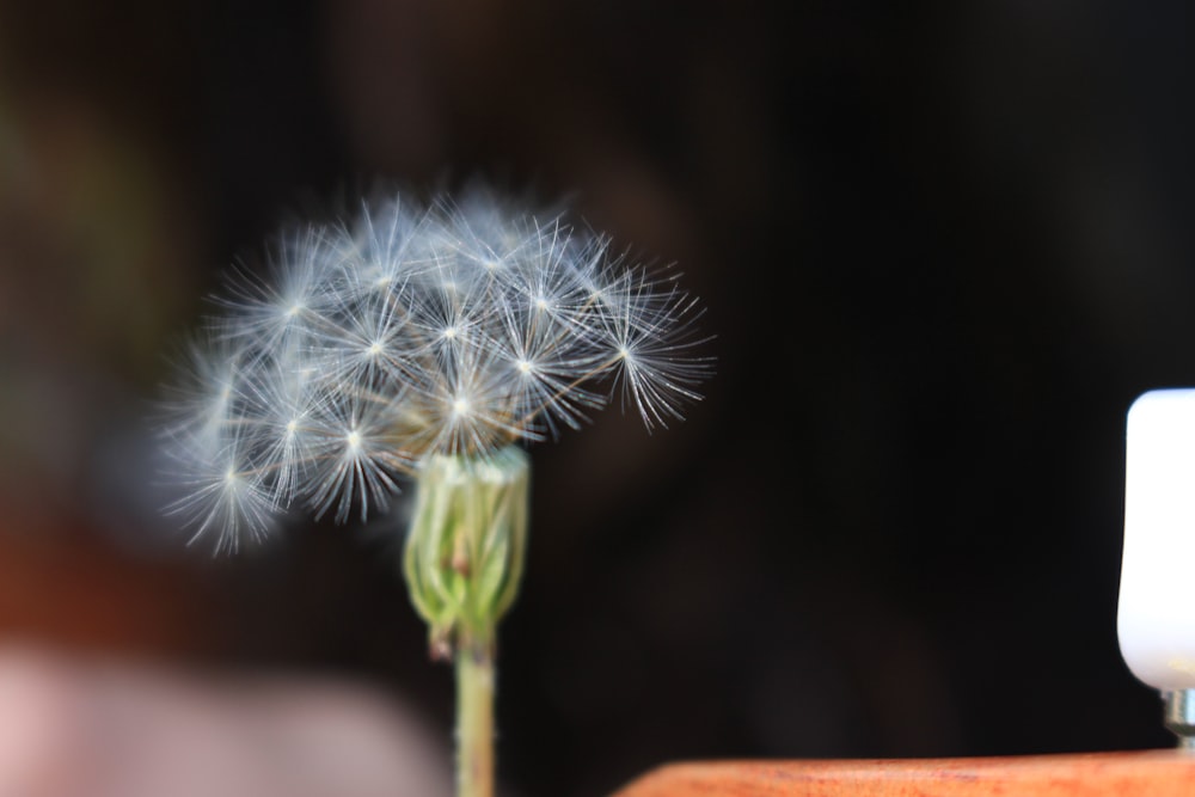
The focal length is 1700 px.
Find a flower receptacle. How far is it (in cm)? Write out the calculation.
Pixel: (467, 546)
Edge pixels: (451, 656), (484, 455)
Span in the image = √((484 − 451)² + (656 − 455)²) = 204 px
Actual span ≈ 1.4 cm
Distance = focal length × actual span ÷ span in the image = 1700 × 1.4 ÷ 204 = 11.7 cm
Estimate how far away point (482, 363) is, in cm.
11.5
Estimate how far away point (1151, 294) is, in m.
0.150
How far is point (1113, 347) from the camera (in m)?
0.154
